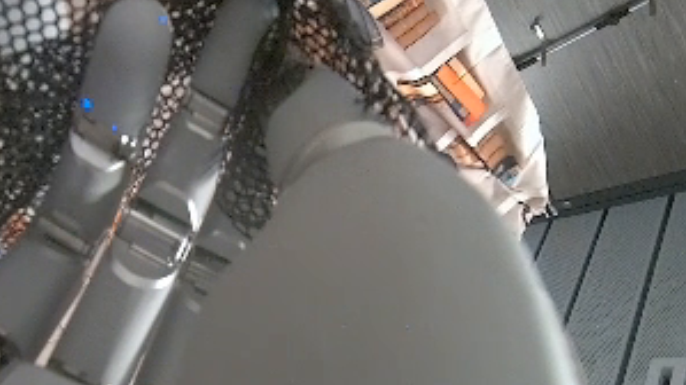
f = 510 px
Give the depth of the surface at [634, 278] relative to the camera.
5.9 feet
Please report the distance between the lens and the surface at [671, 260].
5.9 feet
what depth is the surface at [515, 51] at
6.5 feet
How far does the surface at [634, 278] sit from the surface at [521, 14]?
2.8 feet
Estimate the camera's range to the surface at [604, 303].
5.8 feet
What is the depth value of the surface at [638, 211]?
6.7 feet
